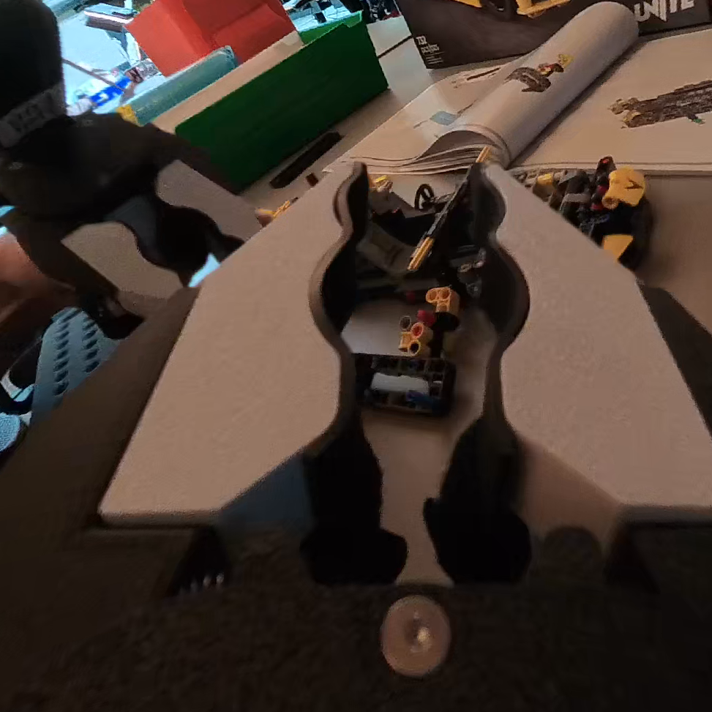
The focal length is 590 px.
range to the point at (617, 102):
36.3 centimeters.
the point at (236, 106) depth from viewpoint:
64.5 centimeters.
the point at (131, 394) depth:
8.3 centimeters.
